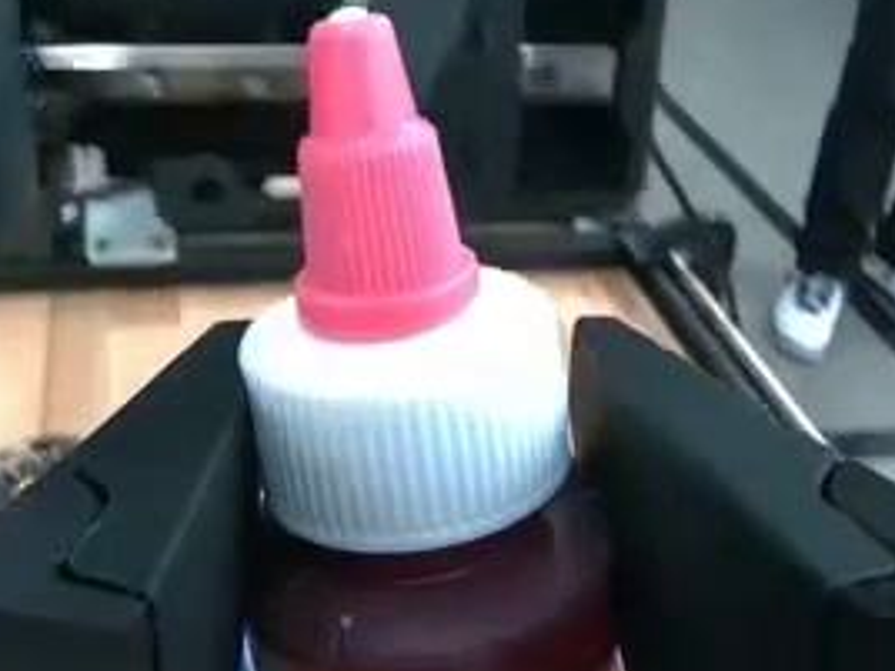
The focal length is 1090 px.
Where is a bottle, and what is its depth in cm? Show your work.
Pixel: (432, 619)
Endpoints: (258, 443), (564, 391)
Size in the image = sqrt((564 - 258)^2 + (443 - 391)^2) = 310 px
True size: about 2.5 cm
Distance from the camera = focal length * true size / size in the image = 1090 * 2.5 / 310 = 8.8 cm
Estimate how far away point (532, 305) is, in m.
0.09
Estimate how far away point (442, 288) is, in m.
0.09
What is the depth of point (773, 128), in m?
2.92
